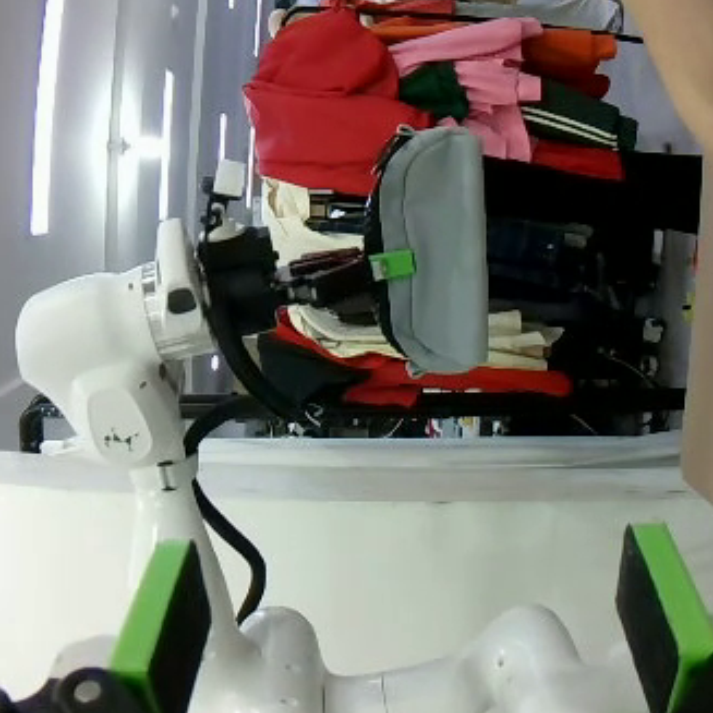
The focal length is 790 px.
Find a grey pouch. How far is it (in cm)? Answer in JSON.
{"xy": [430, 201], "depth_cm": 67.4}
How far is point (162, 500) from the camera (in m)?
0.681
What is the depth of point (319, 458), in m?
2.172
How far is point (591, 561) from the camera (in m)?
1.964
